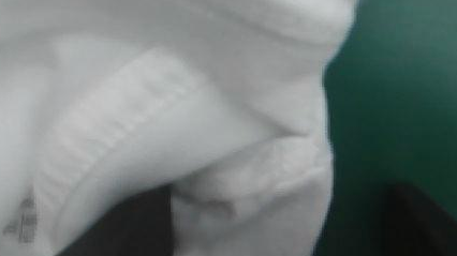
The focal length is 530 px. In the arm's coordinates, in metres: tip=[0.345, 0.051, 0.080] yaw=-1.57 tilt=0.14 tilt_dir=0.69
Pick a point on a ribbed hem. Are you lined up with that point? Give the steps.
Ribbed hem: pixel (104, 125)
Where the gripper would land: (280, 223)
Offset right in the picture ≈ -0.035 m
Offset up in the picture ≈ 0.026 m
Picture right, in the arm's axes = (cos(yaw), sin(yaw)) = (cos(-1.57), sin(-1.57)) = (0.001, -1.000)
Picture up, in the arm's axes = (-sin(yaw), cos(yaw)) = (1.000, 0.001)
Move = offset right × picture right + offset up × picture up = -0.035 × (0.001, -1.000) + 0.026 × (1.000, 0.001) = (0.026, 0.035) m
Goal = tip + move = (0.345, 0.051) + (0.026, 0.035) = (0.371, 0.086) m
Length of the move = √(0.026² + 0.035²) = 0.044 m
Lined up (within 0.02 m)? 0.044 ≥ 0.02, so no
